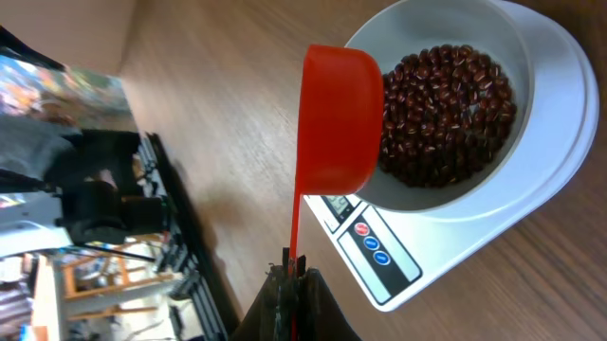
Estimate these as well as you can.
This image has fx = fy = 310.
If this photo were rotated 360 degrees, which side would the scale at (399, 247) be on, left or right? right
Pushing the scale at (399, 247) from its left side in the image, would it travel toward the edge or the middle of the photo? the edge
